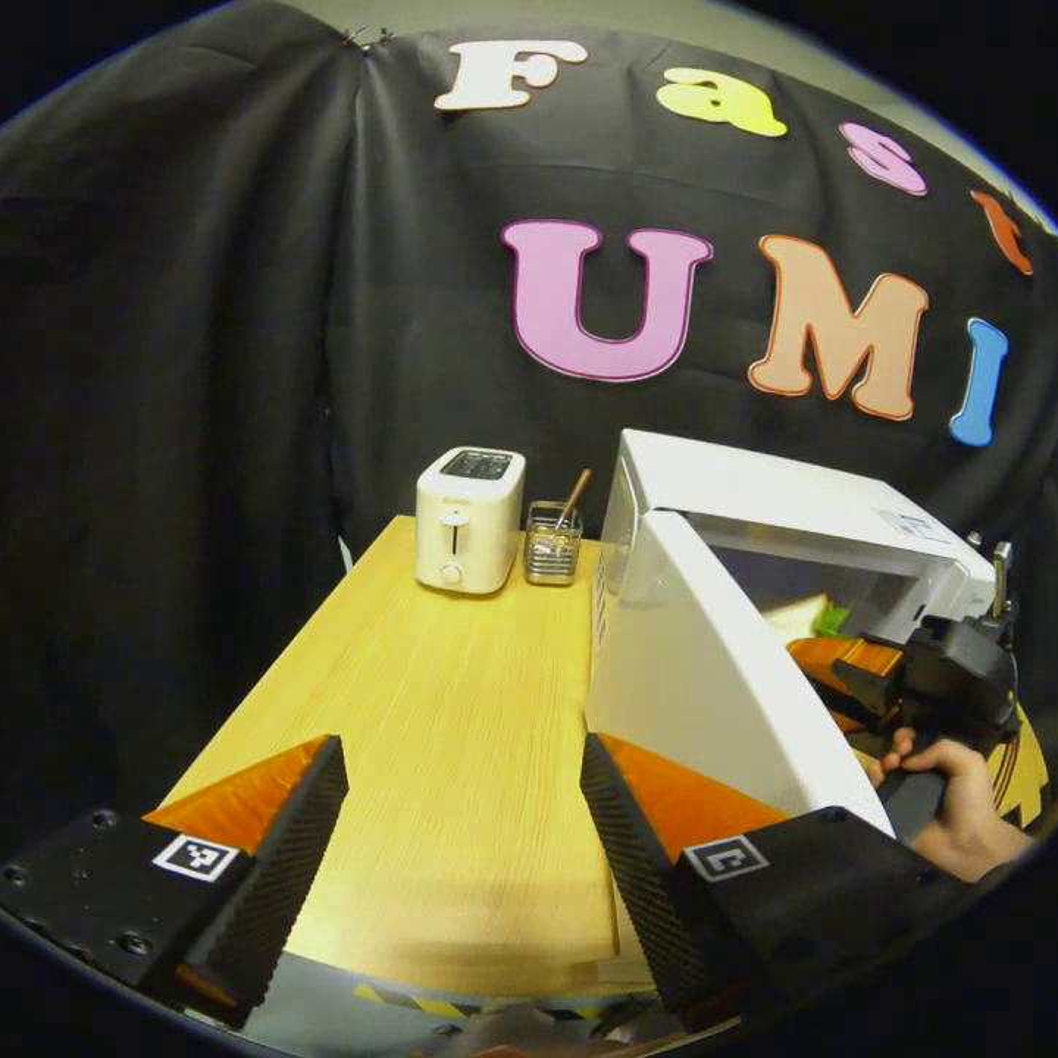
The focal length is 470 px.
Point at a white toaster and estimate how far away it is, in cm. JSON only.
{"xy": [472, 479], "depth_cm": 60.3}
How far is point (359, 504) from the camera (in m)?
0.858
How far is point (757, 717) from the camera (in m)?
0.150
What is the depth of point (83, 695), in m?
0.397
